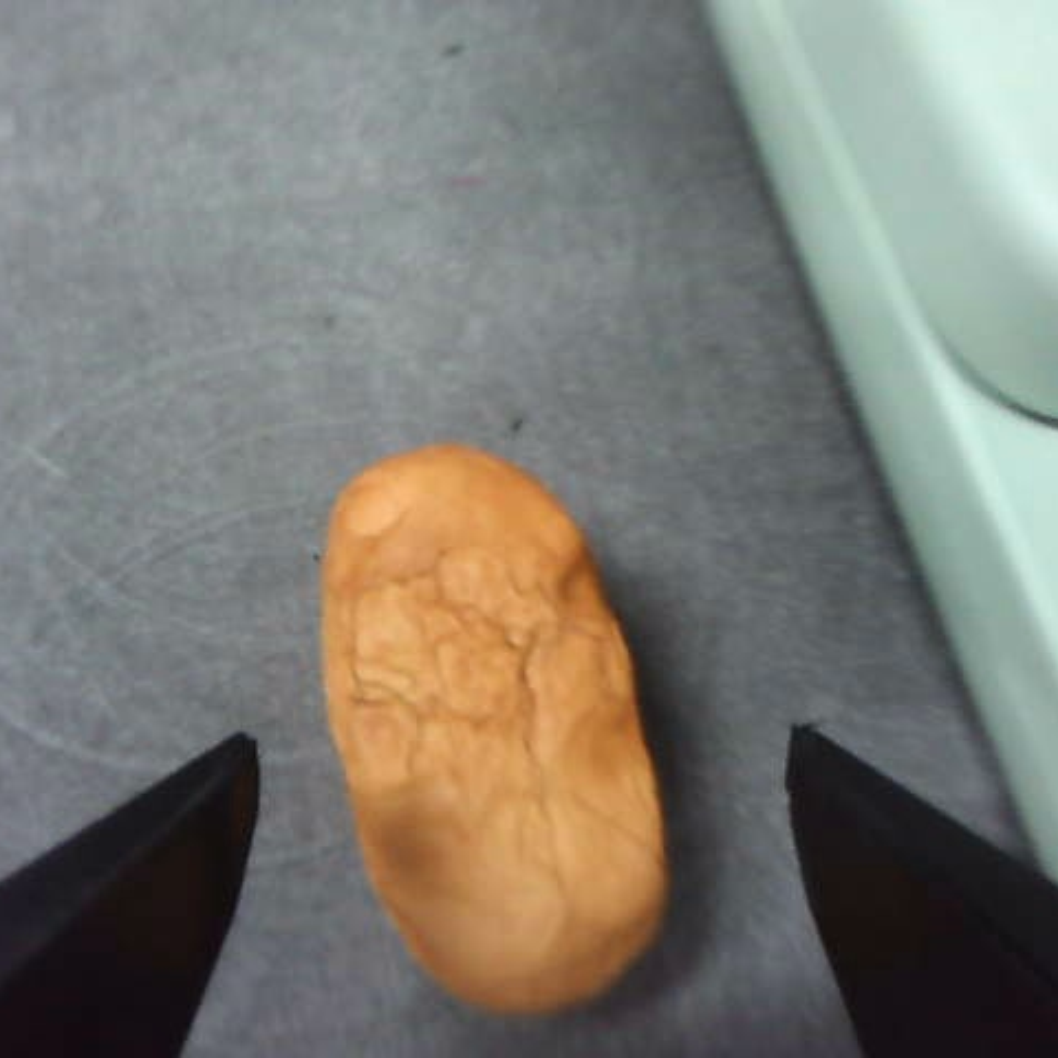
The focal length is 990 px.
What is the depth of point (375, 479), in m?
0.168
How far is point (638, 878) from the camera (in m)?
0.145
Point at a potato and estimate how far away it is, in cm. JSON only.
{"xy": [488, 715], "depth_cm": 15.1}
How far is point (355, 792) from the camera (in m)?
0.152
